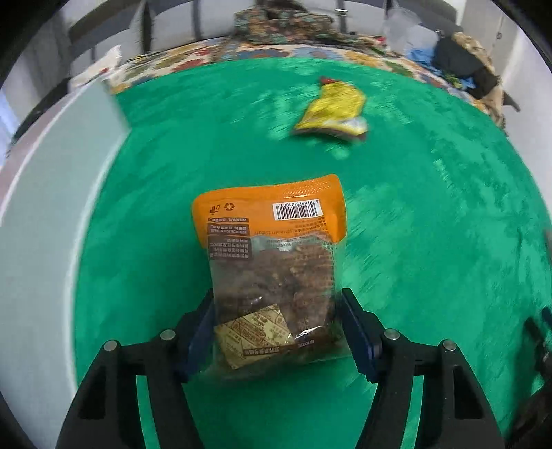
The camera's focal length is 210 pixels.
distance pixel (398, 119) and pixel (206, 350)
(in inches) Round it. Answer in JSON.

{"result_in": 12}

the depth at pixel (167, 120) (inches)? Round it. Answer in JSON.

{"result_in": 8}

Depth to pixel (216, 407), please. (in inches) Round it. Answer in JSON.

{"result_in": 4}

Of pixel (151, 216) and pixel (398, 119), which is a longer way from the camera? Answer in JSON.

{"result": "pixel (398, 119)"}

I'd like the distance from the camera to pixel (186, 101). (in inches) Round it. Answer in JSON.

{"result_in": 9}

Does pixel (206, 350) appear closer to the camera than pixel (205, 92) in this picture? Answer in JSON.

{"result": true}

